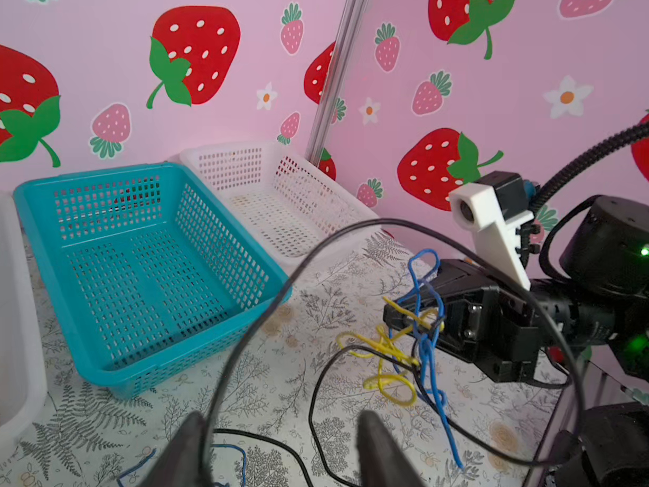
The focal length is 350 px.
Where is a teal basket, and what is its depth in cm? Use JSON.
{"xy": [163, 280], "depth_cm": 56.5}
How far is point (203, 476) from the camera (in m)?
0.09
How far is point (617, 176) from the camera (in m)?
0.57
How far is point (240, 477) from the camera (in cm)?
38.7
